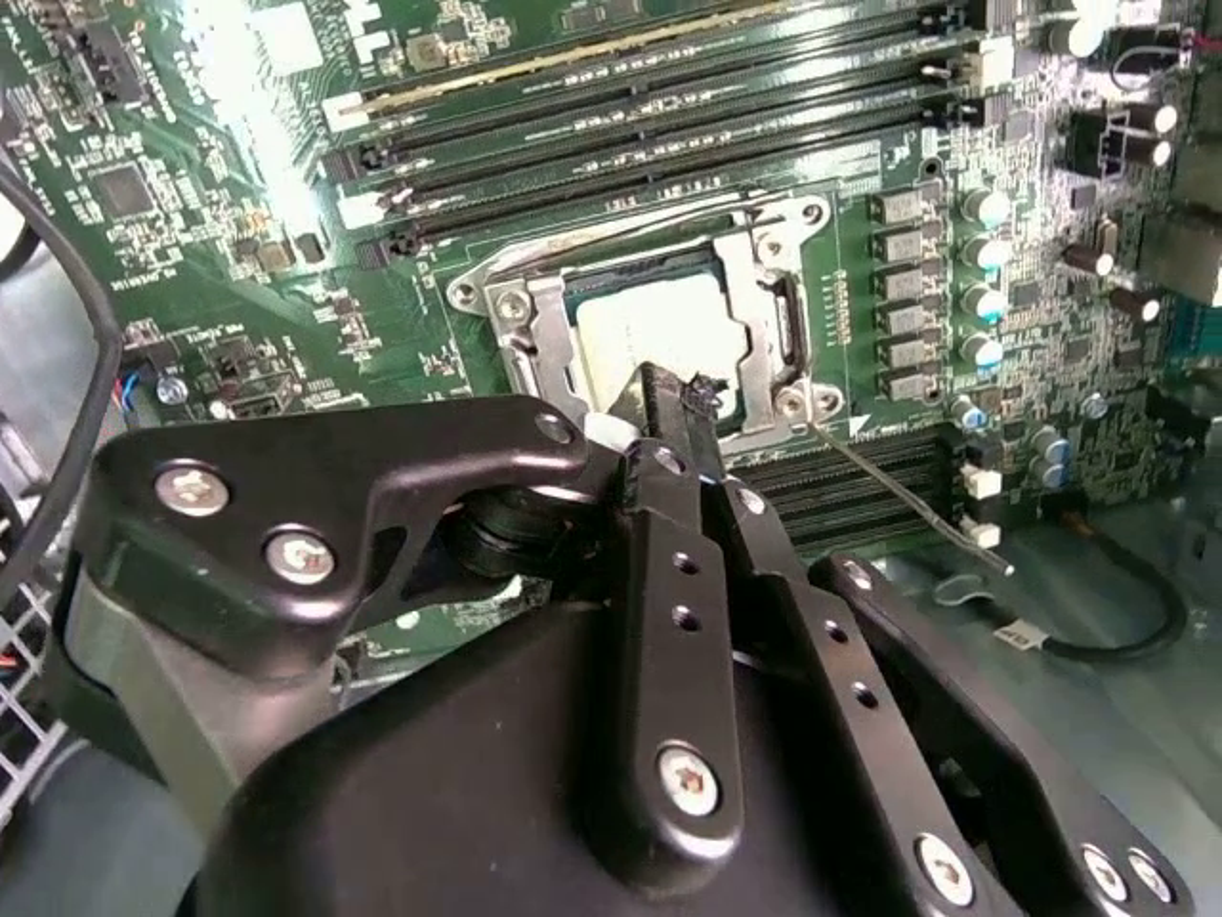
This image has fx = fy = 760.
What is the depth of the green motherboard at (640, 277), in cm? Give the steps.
Actual span ≈ 28.4 cm
Endpoints: (100, 277), (1184, 277)
Span in pixels = 1184 - 100 = 1084 px
Distance from the camera = focal length · actual span / span in pixels = 760 · 28.4 / 1084 = 19.9 cm
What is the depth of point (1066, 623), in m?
0.216
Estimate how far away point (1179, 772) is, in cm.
17.7
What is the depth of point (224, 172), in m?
0.185
